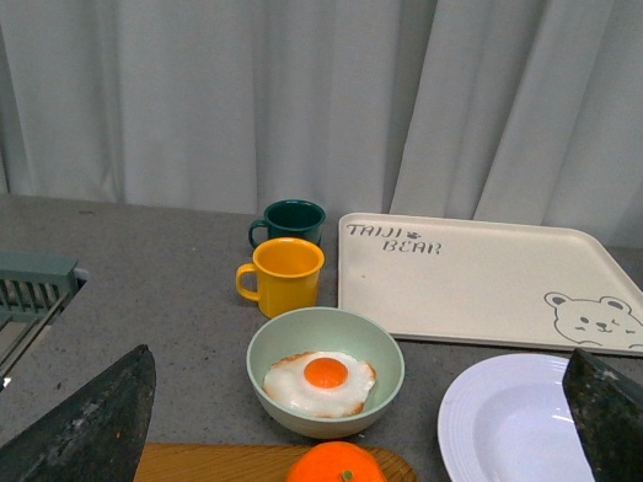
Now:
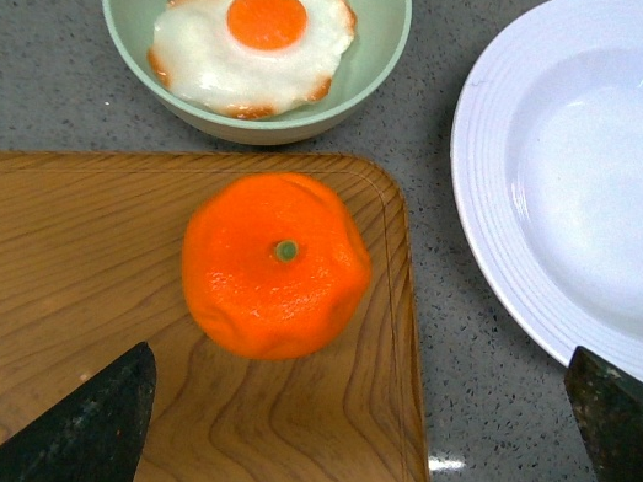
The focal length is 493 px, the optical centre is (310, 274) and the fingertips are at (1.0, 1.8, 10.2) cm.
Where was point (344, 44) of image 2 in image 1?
[370, 385]
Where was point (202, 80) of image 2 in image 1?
[291, 402]
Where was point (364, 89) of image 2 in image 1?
[382, 403]
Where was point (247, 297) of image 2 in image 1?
out of view
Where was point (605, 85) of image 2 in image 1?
[525, 405]
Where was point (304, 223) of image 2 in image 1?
[355, 463]
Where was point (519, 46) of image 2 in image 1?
[471, 382]
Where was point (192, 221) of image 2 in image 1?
[291, 468]
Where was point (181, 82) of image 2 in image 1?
[279, 404]
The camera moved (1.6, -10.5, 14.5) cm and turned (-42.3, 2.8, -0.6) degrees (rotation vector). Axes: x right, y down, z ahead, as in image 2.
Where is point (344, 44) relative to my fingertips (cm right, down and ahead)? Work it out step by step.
In image 1: (370, 385)
Lens distortion: too large to triangulate
Depth ≈ 25.2 cm
Right of the camera = (x - centre x) × depth / focal length = (344 - 310) × 25.2 / 493 = 1.7 cm
Down from the camera = (y - centre y) × depth / focal length = (44 - 274) × 25.2 / 493 = -11.8 cm
Offset = (right, down, depth) - fingertips = (1.7, -11.8, 25.2) - (1.0, 1.8, 10.2) = (0.7, -13.6, 15.0) cm
Would closing now pinch that exact spot? no
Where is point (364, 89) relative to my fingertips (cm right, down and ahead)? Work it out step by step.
In image 1: (382, 403)
Lens distortion: small
Without the rotation = (382, 403) rotated by (42.3, -2.8, 0.6) degrees = (362, 17)
Disparity in y = 17 - 89 = -72 px
Pixels from centre = 17 - 274 = -257 px
Depth = (focal length × move down - pixels from centre × move ahead) / disparity = (493 × (-10.5) - (-257) × 14.5) / (-72) = (-5176.5 - (-3726.5)) / (-72) = -1450 / (-72) = 20.1 cm
Right of the camera = (x - centre x) × depth / focal length = (364 - 310) × 20.1 / 493 = 2.2 cm
Down from the camera = (y - centre y) × depth / focal length = (89 - 274) × 20.1 / 493 = -7.5 cm
Offset = (right, down, depth) - fingertips = (2.2, -7.5, 20.1) - (1.0, 1.8, 10.2) = (1.2, -9.3, 9.9) cm
Would closing now pinch that exact spot? no
